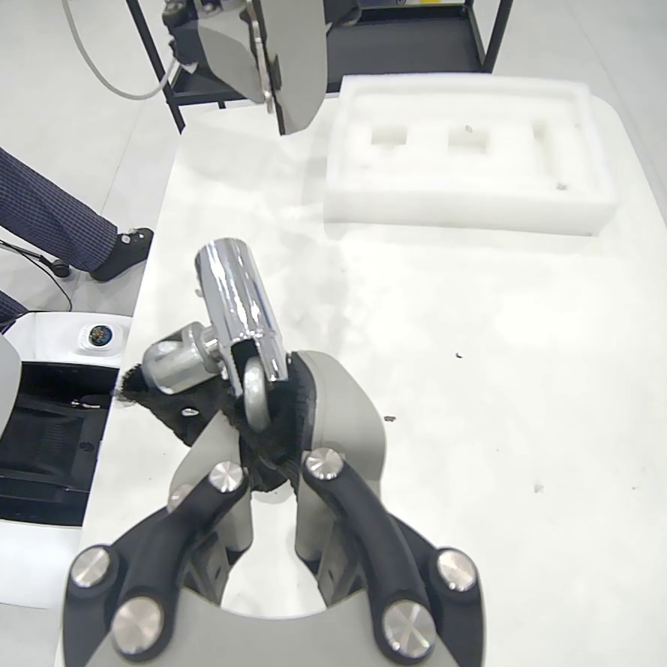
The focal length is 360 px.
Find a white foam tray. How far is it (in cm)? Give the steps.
Pixel: (471, 154)
Edges: (329, 144), (613, 160)
Apparent size = sqrt((613 - 329)^2 + (160 - 144)^2) = 284 px
Actual size ≈ 31.0 cm
Distance from the camera = focal length * actual size / apparent size = 360 * 31.0 / 284 = 39.3 cm
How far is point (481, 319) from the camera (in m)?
0.354
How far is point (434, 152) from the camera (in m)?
0.391
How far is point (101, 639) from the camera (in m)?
0.060
